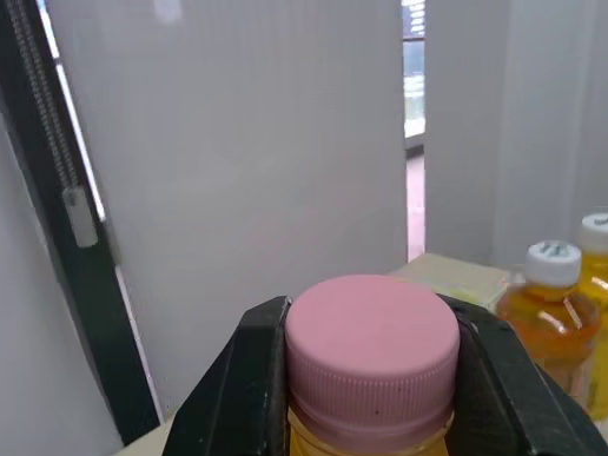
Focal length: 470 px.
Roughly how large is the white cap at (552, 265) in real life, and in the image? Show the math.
Physical size ≈ 2.7 cm
Endpoints: (550, 285), (555, 241)
Size in the image = √((555 − 550)² + (285 − 241)²) = 44 px
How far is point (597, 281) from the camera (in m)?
0.304
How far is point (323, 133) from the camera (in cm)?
86.6
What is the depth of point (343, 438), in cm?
7.6
